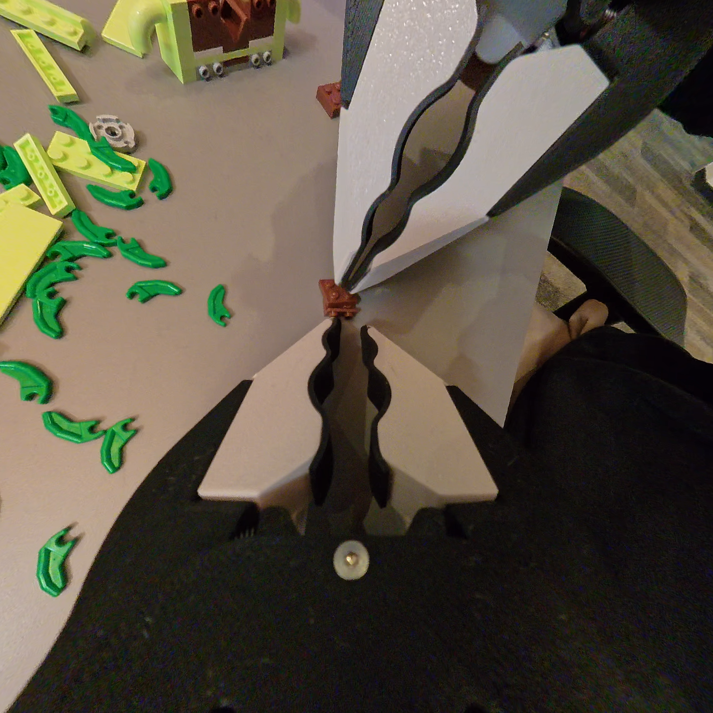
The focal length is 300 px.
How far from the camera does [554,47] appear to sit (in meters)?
0.080

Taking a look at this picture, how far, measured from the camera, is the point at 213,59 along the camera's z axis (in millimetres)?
152

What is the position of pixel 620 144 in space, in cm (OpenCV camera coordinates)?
(162.3, -130.5, 184.0)

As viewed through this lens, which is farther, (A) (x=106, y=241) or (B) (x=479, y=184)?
(A) (x=106, y=241)

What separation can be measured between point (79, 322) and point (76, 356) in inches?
0.53

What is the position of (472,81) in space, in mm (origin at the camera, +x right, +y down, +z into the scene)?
(49, -115, 125)

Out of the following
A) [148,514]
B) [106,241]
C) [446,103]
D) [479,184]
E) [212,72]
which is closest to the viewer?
[148,514]

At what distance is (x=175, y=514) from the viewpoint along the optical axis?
0.060 metres

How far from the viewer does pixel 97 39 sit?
142 mm

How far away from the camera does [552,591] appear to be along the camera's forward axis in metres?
0.047

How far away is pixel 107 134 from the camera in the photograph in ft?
0.427

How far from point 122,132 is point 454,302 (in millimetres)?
186

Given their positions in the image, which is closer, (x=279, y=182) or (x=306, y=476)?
(x=306, y=476)

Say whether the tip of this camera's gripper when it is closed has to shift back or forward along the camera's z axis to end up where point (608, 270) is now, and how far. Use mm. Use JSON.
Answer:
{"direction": "forward", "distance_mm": 135}

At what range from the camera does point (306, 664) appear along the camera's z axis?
0.040 m

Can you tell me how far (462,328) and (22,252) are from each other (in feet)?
0.664

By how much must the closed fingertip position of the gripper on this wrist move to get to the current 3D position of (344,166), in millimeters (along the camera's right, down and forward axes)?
(-4, -51, -49)

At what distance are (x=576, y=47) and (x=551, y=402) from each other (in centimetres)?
16.9

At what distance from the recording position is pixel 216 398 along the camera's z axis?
0.126 meters

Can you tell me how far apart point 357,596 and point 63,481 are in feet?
0.383

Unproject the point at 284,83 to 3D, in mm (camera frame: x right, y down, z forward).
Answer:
(-42, -160, 176)

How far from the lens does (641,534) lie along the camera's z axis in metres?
0.134

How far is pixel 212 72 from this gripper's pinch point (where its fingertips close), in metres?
0.155

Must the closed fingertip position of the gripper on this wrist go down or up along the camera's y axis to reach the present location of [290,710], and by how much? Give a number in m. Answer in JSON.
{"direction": "down", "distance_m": 0.058}

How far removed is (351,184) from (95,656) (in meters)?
0.126

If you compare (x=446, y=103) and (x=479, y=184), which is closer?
(x=479, y=184)

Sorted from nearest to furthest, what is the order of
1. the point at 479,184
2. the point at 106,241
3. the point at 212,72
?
the point at 479,184
the point at 106,241
the point at 212,72
